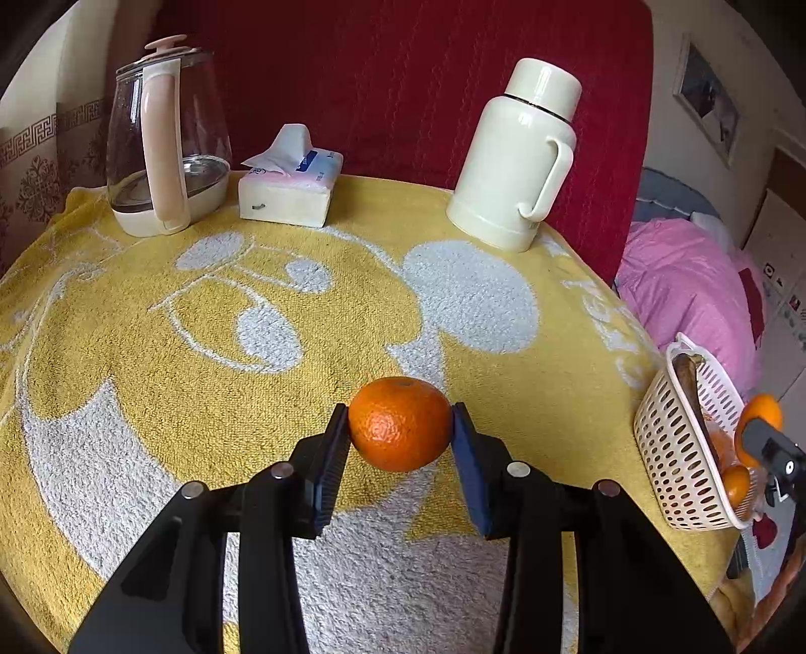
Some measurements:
[request] If the cream thermos were exchanged with the tissue pack, would the cream thermos have to travel rightward in the camera's view?
[reply] No.
[request] Sliding the tissue pack away from the cream thermos? Push it left or right, as the camera sees it?
[reply] Left.
